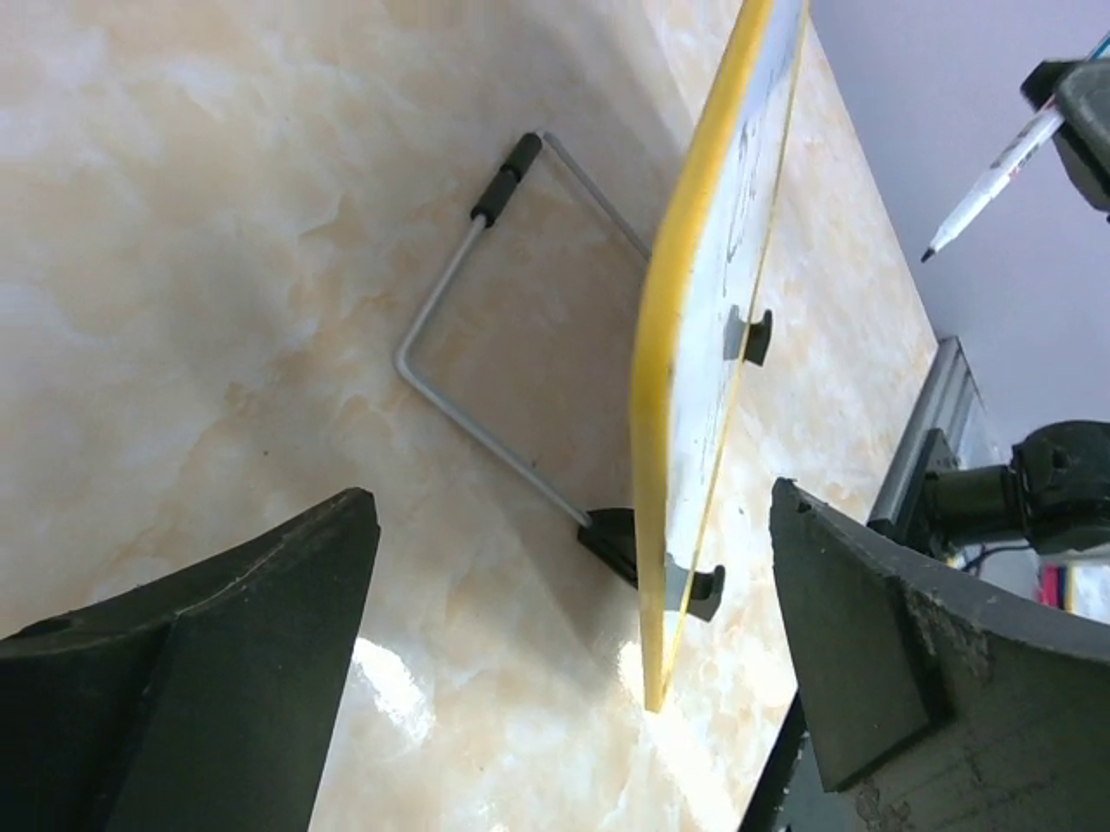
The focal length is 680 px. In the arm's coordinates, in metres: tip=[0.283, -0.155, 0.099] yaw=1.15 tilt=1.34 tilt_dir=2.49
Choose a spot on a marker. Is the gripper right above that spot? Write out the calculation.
Marker: at (1046, 122)
Spot straight below the gripper: (568, 504)
Gap right in the picture ≈ 0.183 m
Gap up in the picture ≈ 0.174 m
Picture right, in the arm's axes = (cos(yaw), sin(yaw)) = (cos(1.15), sin(1.15)) = (0.408, 0.913)
Picture up, in the arm's axes = (-sin(yaw), cos(yaw)) = (-0.913, 0.408)
Move = gap right × picture right + gap up × picture up = 0.183 × (0.408, 0.913) + 0.174 × (-0.913, 0.408) = (-0.084, 0.238) m
Target = tip + move = (0.283, -0.155) + (-0.084, 0.238) = (0.199, 0.083) m
Distance to move = √((-0.084)² + 0.238²) = 0.252 m
Lined up (within 0.02 m)? 0.252 ≥ 0.02, so no
